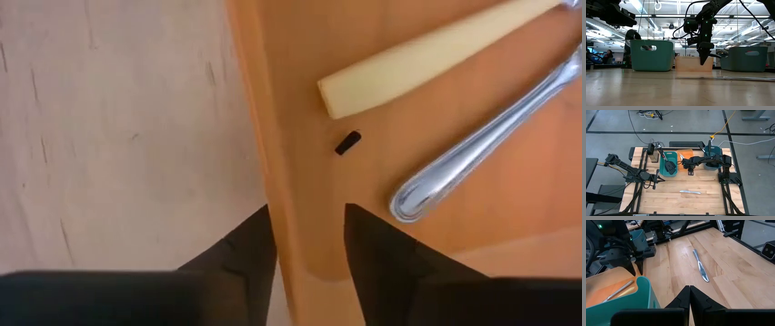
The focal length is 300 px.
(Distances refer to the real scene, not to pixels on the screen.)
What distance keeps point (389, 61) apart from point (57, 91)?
134 mm

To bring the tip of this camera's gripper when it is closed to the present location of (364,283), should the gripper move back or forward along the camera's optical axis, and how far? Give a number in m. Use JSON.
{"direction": "back", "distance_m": 0.024}

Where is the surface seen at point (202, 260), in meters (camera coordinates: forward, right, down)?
(0.064, -0.018, 0.021)

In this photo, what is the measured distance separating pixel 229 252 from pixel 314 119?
0.253 feet

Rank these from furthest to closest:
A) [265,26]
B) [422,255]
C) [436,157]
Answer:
[436,157] → [265,26] → [422,255]

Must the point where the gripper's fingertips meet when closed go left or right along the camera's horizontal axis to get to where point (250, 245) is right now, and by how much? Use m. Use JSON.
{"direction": "left", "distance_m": 0.020}

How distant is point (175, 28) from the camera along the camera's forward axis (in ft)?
0.383

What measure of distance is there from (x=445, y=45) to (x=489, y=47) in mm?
28

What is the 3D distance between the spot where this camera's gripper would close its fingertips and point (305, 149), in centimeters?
3.3

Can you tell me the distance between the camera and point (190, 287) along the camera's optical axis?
0.034 metres

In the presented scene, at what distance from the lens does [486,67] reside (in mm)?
131

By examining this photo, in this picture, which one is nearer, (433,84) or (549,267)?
(433,84)

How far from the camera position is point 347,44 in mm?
122

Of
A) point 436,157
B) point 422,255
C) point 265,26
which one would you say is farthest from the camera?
point 436,157

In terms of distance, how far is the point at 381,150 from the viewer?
0.135 m

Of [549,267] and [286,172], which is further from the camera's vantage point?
[549,267]

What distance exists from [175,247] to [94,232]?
36mm

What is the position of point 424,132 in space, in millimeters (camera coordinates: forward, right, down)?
(135, 63, -15)

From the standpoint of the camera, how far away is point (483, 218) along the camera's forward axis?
5.91 inches

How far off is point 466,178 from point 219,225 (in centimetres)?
12.1

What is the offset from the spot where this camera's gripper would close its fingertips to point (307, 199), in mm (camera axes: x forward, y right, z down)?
(28, -2, -2)

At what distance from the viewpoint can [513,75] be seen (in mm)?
133

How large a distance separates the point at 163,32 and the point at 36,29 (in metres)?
0.046

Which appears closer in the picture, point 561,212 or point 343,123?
point 343,123

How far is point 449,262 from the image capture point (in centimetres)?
6.3

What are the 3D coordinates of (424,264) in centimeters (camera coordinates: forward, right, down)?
(6.2, 2.9, 2.1)

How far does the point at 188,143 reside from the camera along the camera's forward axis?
0.418 feet
